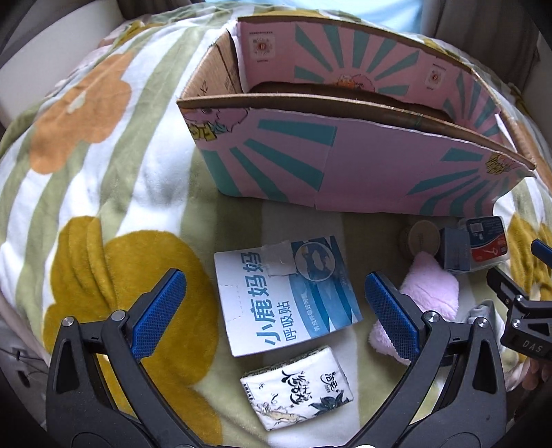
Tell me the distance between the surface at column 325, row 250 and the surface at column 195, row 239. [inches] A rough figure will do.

Roughly 4 inches

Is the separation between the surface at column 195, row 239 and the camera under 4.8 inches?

No

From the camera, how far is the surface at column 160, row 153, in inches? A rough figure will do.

Roughly 8 inches

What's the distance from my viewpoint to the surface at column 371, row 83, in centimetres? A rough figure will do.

Roughly 22 centimetres

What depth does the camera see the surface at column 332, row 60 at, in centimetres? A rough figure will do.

Roughly 20 centimetres

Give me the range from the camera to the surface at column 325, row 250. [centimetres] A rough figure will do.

Roughly 14 centimetres

